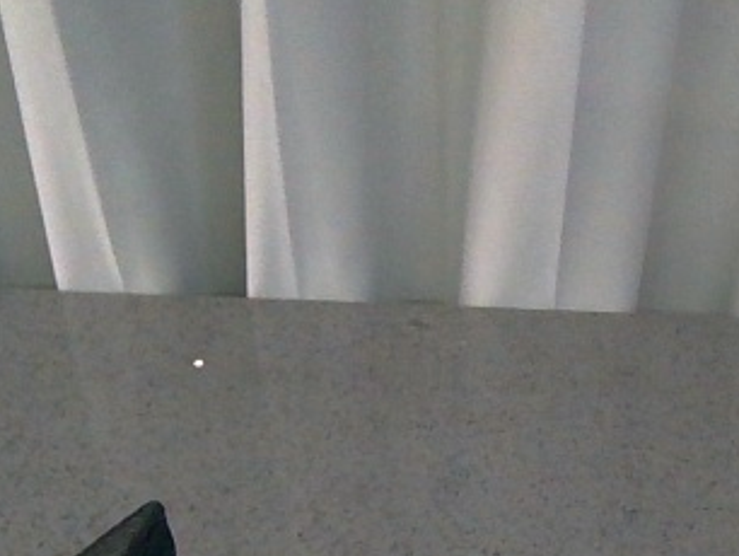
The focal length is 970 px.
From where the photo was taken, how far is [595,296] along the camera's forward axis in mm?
650

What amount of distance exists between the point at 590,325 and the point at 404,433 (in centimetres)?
17.4

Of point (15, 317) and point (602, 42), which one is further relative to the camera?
point (15, 317)

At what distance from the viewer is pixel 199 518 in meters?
0.487

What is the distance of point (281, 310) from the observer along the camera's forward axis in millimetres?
669

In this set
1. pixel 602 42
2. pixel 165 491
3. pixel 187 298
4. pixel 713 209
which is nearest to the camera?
pixel 165 491

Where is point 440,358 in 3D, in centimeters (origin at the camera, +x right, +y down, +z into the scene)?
(4.6, 5.2, 61.1)

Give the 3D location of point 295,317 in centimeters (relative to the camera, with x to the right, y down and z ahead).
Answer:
(-4.8, 2.8, 66.2)

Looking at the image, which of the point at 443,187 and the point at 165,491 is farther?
the point at 443,187

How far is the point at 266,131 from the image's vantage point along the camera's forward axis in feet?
1.982

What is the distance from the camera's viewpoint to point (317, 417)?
55.9cm

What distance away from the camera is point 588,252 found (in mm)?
632

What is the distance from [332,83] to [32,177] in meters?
0.230

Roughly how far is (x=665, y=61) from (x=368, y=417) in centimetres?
27.2

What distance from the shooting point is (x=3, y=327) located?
65.5 centimetres

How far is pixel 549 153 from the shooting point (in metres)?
0.591

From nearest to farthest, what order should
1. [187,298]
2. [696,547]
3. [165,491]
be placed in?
1. [696,547]
2. [165,491]
3. [187,298]

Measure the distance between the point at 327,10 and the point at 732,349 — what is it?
1.087ft

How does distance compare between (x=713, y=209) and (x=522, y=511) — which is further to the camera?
(x=713, y=209)

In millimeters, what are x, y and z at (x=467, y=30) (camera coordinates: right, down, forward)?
(60, -149, 590)

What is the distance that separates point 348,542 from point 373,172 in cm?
25.8

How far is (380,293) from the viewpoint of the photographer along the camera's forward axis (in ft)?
2.238

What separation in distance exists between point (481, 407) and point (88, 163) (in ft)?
0.939
